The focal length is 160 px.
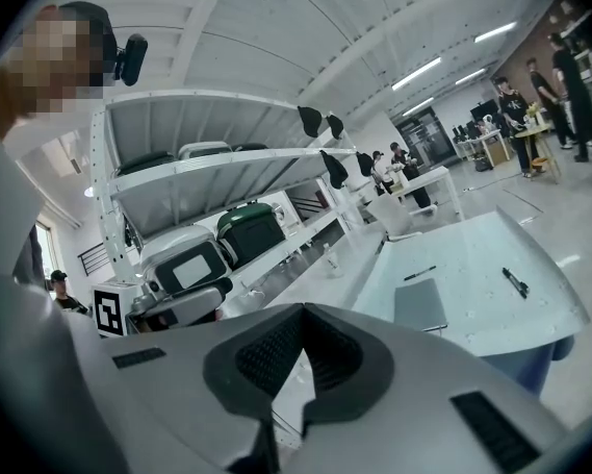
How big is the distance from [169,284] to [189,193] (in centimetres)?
43.4

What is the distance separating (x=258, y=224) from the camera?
0.71m

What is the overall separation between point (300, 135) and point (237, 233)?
55.43 inches

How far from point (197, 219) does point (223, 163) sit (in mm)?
601

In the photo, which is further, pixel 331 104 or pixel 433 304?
pixel 331 104

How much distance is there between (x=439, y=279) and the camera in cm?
43.3

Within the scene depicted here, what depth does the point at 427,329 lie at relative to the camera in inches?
12.40

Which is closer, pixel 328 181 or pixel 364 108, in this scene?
pixel 328 181

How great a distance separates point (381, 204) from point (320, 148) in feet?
2.61

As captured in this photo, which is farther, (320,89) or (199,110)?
(320,89)

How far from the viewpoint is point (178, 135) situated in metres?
0.70

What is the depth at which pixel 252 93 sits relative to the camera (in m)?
1.51

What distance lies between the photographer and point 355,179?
4.80 metres

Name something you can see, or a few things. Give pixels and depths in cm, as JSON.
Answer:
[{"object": "notebook", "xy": [420, 305], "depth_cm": 39.8}]

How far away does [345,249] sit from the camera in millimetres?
1391

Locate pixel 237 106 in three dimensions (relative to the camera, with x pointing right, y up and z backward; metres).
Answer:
(-0.365, 0.772, -0.749)

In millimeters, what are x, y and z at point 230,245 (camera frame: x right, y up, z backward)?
(-273, -36, -635)

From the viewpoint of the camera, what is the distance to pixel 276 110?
3.118ft
